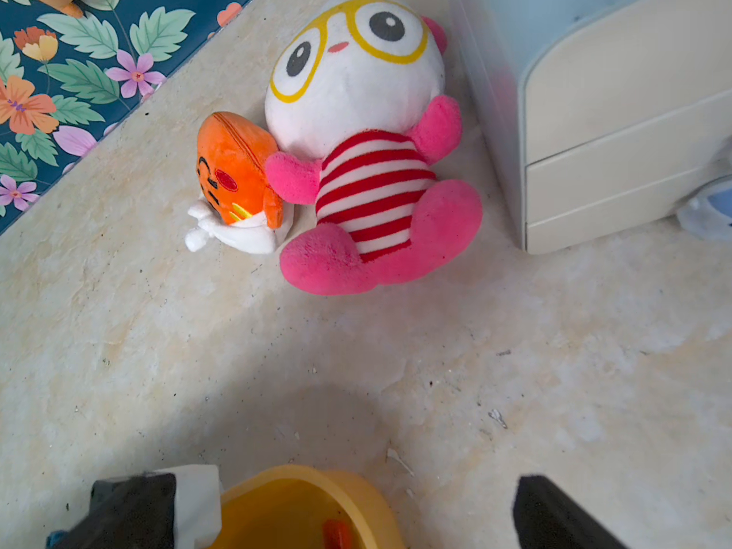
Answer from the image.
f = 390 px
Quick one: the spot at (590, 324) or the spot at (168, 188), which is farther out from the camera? The spot at (168, 188)
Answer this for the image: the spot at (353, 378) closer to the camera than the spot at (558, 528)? Nope
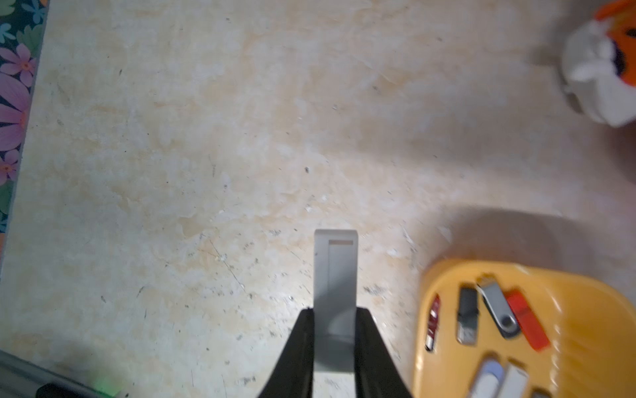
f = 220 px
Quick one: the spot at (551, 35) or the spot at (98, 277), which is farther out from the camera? The spot at (98, 277)
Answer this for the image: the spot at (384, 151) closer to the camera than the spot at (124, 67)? Yep
